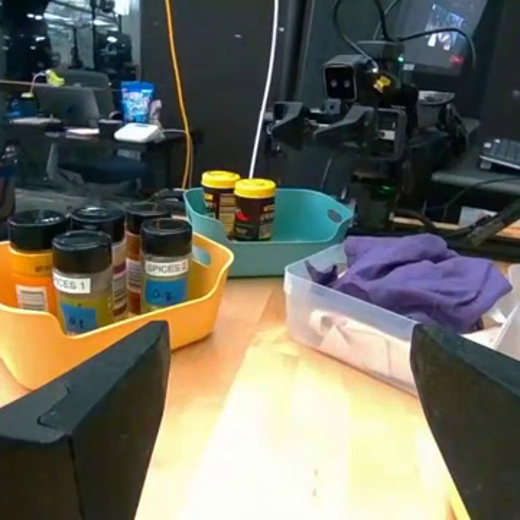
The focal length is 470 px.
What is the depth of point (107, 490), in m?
0.071
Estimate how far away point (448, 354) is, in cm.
8.9
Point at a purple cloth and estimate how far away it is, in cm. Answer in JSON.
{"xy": [434, 286], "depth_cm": 40.0}
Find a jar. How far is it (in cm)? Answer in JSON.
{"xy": [81, 246], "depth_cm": 34.9}
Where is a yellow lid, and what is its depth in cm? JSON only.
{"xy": [220, 179], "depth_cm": 57.9}
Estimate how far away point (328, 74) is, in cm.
58.5
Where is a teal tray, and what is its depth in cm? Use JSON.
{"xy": [312, 217], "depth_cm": 67.7}
